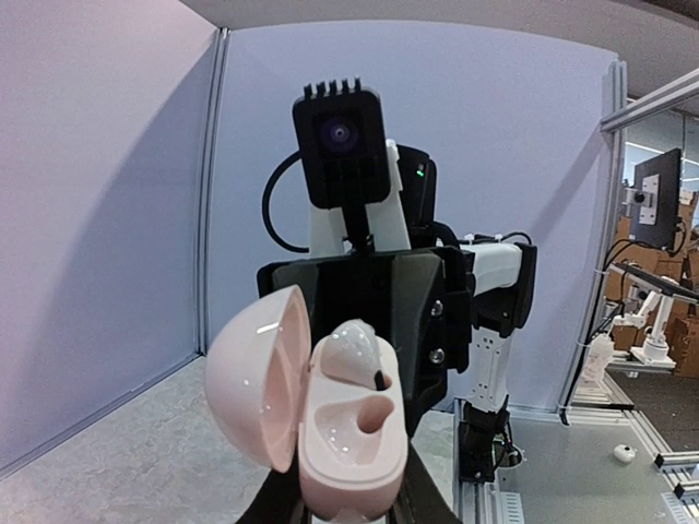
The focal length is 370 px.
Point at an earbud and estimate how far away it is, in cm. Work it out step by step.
Location: (351, 359)
Edges: (325, 343), (380, 358)
Apparent size = √((380 - 325)² + (358 - 343)²) = 57 px
Actual size ≈ 1.3 cm
Distance from the camera = focal length · actual size / apparent size = 370 · 1.3 / 57 = 8.4 cm
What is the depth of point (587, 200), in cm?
73.5
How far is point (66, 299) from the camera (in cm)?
56.8
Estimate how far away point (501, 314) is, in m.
0.499
